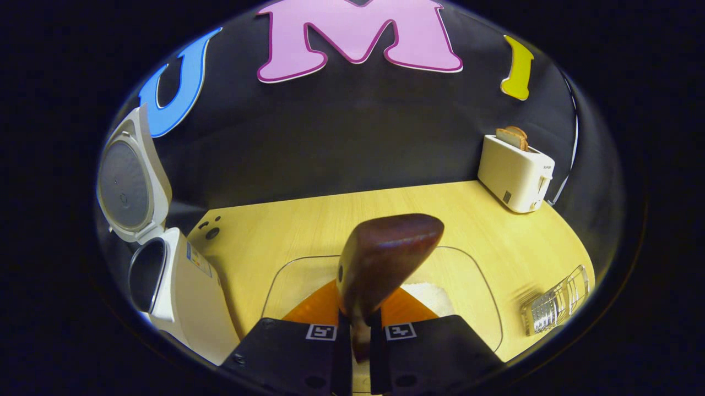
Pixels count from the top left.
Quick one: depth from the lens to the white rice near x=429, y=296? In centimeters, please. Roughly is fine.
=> 19 cm
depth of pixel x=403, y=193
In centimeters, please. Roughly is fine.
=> 45 cm
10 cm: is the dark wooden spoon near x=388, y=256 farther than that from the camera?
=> no
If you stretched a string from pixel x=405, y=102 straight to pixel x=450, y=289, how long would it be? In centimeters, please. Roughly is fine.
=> 37 cm
